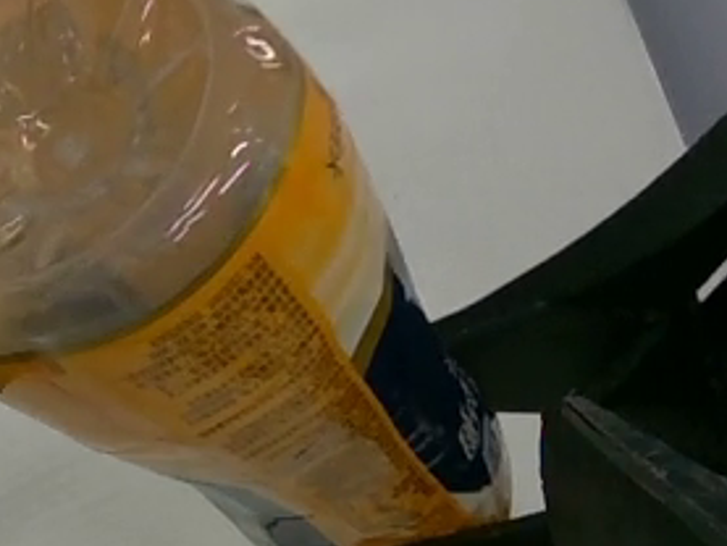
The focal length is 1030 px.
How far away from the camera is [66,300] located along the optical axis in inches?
4.78

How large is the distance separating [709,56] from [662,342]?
2.002 ft

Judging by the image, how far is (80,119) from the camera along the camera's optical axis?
127 mm

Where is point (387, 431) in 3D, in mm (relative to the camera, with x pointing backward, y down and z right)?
(-177, 27, 4)

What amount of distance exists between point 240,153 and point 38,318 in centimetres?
3.2

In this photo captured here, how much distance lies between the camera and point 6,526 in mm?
379

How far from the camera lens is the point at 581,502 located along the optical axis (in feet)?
0.43

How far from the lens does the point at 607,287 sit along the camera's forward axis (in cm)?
22.3

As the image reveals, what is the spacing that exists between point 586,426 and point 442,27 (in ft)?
1.67

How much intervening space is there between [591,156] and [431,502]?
0.50 meters

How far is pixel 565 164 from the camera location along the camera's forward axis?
0.66 meters

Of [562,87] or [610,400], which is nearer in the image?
[610,400]

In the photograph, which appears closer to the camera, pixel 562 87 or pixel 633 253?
pixel 633 253

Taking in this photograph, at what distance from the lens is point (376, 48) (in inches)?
22.59

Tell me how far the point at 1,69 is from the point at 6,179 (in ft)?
0.05

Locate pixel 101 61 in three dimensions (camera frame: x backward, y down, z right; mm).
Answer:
(-129, -27, -33)

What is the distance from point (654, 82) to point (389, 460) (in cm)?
62.0

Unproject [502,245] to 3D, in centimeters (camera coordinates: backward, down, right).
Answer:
(-60.0, -1.6, 7.9)

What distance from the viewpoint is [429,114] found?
1.929ft

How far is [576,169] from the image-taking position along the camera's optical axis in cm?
66.3
